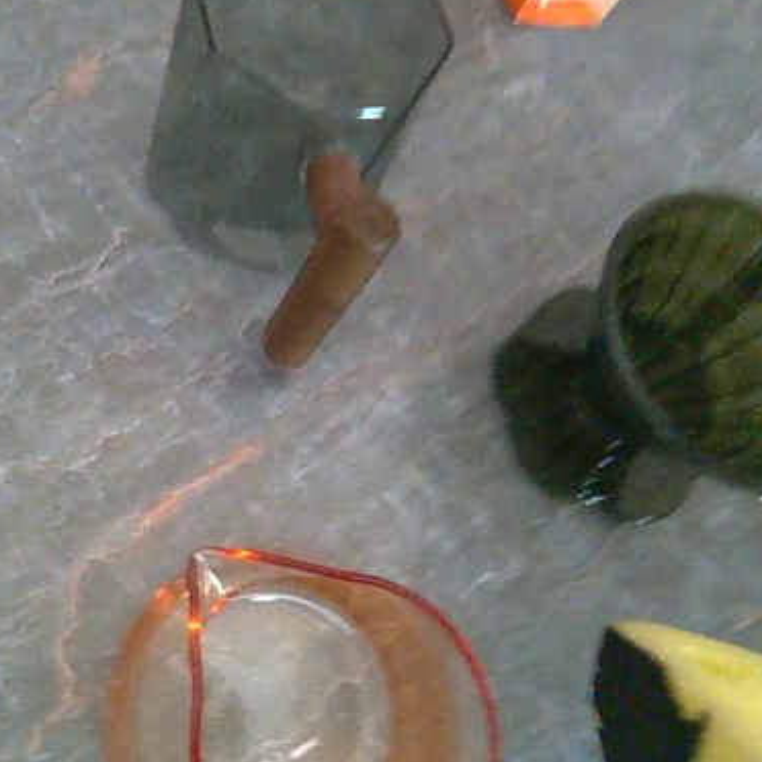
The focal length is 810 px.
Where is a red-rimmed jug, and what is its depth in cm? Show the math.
Pixel: (326, 687)
Edge pixels: (107, 703), (494, 703)
Apparent size = 494 - 107 = 387 px
Real size ≈ 13.3 cm
Depth = focal length × real size / apparent size = 810 × 13.3 / 387 = 27.8 cm
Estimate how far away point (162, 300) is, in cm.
30.4
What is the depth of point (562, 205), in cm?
36.4
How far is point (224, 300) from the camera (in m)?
0.310
